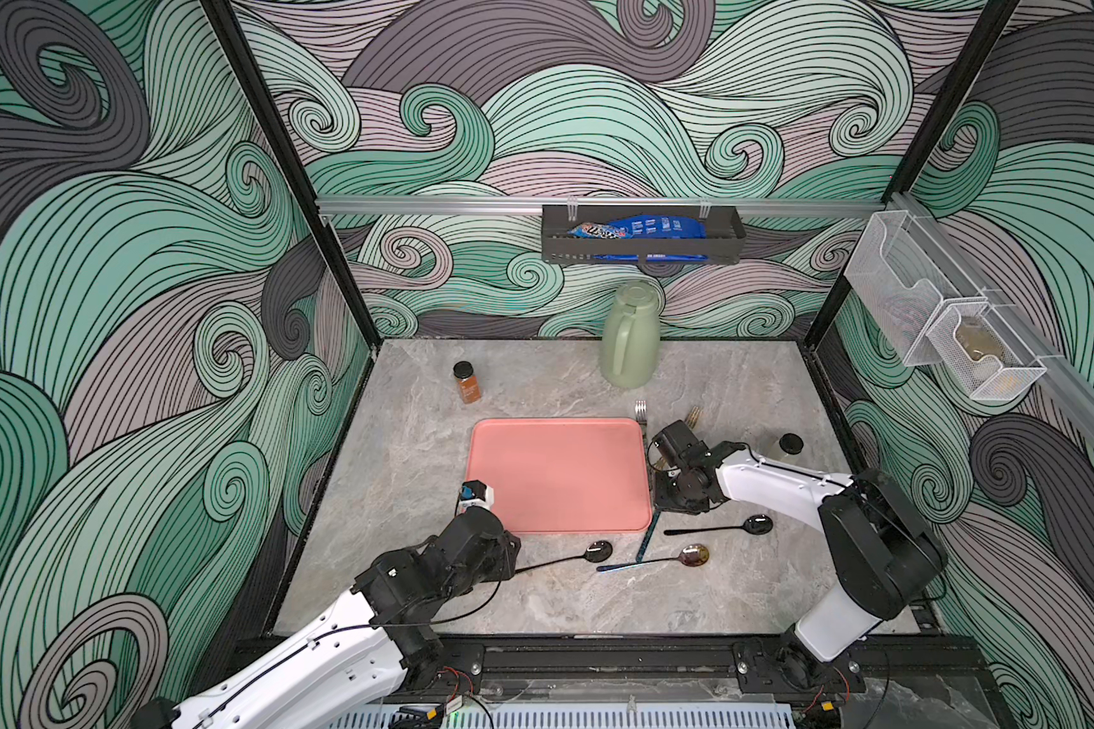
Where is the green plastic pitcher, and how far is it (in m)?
(631, 338), 0.977 m
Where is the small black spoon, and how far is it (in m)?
(757, 525), 0.873 m
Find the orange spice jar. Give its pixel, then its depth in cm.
(469, 389), 106.3 cm
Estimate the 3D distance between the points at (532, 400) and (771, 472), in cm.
63.5
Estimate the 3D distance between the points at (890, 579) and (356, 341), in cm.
119.3
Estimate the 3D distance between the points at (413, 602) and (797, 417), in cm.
92.2
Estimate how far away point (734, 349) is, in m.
1.23
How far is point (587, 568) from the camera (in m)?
0.86
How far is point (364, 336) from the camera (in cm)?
122.8
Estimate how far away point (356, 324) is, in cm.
119.5
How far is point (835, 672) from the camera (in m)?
0.74
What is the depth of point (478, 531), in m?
0.57
